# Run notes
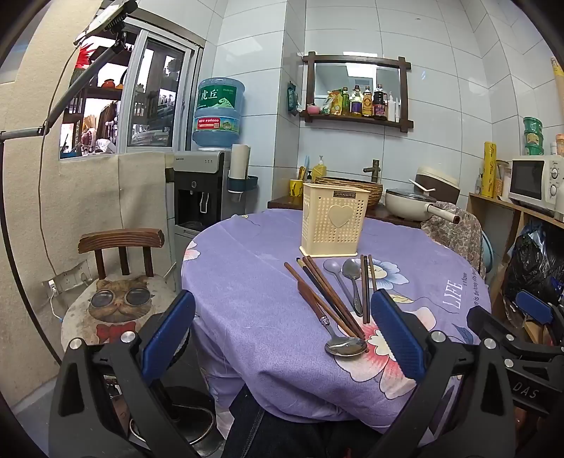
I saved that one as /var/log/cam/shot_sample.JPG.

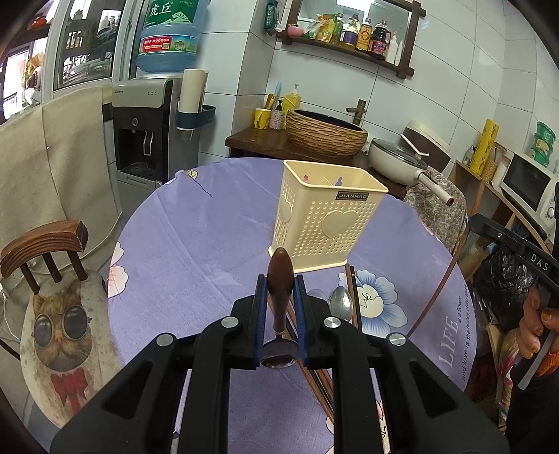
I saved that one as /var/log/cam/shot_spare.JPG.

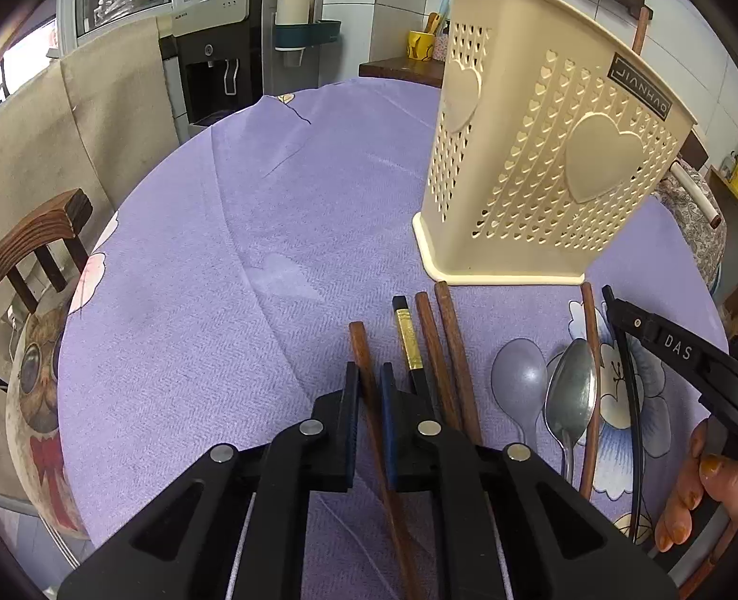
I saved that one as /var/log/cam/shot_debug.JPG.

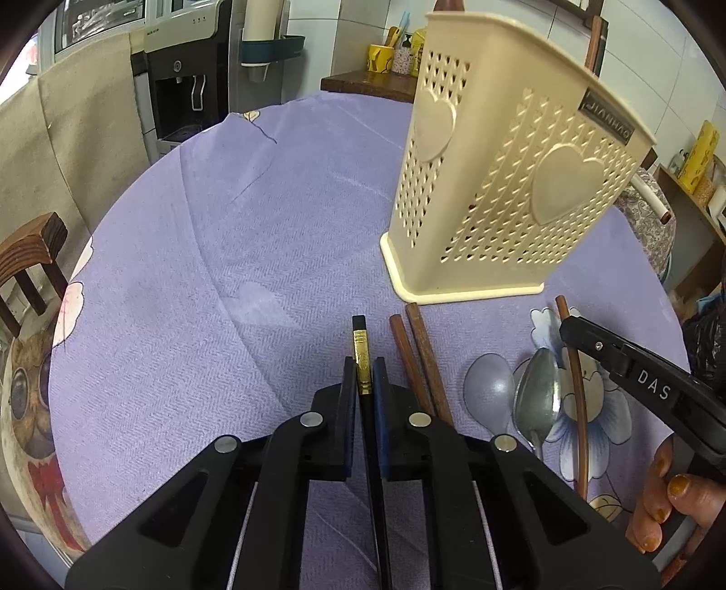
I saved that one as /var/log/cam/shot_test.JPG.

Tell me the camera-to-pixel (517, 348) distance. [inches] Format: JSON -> {"result_in": 6.3}
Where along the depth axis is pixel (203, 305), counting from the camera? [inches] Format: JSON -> {"result_in": 5.7}
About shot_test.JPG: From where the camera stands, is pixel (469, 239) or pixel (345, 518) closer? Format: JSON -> {"result": "pixel (345, 518)"}
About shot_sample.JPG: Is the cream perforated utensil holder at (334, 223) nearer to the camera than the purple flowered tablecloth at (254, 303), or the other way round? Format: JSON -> {"result": "purple flowered tablecloth"}
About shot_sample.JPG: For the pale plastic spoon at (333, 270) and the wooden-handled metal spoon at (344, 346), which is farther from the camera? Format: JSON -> {"result": "pale plastic spoon"}
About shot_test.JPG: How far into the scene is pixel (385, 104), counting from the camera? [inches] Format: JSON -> {"result_in": 15.6}
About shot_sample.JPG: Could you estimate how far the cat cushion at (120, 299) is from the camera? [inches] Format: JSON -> {"result_in": 15.0}
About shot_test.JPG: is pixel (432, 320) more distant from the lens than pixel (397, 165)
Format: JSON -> {"result": false}
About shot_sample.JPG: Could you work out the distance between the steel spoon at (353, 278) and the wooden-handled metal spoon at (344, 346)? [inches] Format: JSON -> {"result_in": 7.3}
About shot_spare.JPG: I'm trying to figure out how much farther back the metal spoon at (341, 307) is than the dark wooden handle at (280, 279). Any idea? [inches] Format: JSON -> {"result_in": 6.4}
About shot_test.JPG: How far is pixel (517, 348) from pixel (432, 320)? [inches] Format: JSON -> {"result_in": 2.5}
